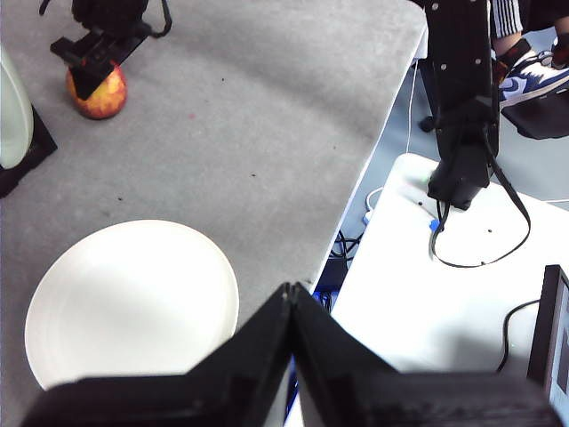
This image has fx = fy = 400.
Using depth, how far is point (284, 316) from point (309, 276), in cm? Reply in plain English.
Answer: Point (284, 316) and point (309, 276) are 36.2 centimeters apart.
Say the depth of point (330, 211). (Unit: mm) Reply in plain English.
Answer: Along the camera's viewing axis, point (330, 211) is 513 millimeters out.
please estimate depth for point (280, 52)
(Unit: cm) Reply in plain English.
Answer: Point (280, 52) has a depth from the camera of 66.0 centimeters.
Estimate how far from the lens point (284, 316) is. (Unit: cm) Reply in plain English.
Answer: From the lens, point (284, 316) is about 10.6 centimeters away.
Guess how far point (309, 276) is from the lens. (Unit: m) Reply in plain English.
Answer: From where the picture was taken, point (309, 276) is about 0.465 meters away.
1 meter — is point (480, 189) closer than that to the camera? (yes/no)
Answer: yes
